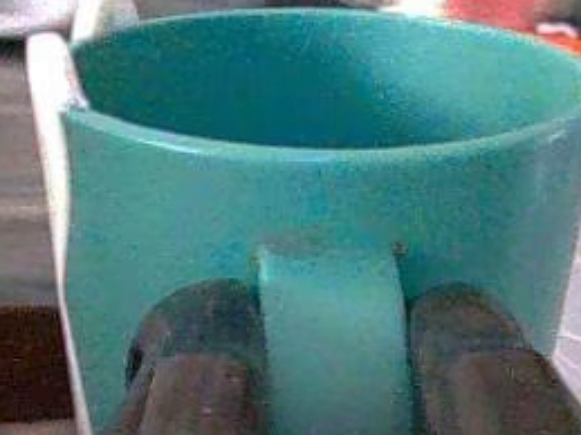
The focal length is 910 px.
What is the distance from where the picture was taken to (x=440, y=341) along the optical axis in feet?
0.266

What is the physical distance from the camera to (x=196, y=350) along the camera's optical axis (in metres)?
0.077

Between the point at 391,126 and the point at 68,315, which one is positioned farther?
the point at 391,126

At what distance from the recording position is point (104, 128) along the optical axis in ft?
0.332

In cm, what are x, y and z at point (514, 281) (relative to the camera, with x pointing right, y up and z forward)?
(2.7, -0.8, 11.0)

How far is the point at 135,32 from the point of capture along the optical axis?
15.6 centimetres

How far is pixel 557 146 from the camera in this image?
10.6 cm

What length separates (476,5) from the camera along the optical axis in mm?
736

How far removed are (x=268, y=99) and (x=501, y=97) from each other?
1.67 inches

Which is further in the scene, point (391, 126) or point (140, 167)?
point (391, 126)

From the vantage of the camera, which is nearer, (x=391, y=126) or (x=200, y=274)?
(x=200, y=274)

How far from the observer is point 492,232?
4.03 inches

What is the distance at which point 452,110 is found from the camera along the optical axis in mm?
170

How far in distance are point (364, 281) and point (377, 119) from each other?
9.2 centimetres

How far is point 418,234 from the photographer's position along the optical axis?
0.318ft

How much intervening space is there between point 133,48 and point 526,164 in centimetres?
7.9

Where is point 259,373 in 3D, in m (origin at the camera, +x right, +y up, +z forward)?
(-0.003, -0.013, 0.077)

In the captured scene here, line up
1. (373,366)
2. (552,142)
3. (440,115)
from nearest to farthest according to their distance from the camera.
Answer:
(373,366)
(552,142)
(440,115)

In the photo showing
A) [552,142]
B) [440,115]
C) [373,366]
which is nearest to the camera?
[373,366]

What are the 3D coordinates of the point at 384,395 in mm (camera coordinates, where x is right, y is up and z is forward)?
(8, -16, 79)

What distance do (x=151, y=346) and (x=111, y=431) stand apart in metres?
0.015
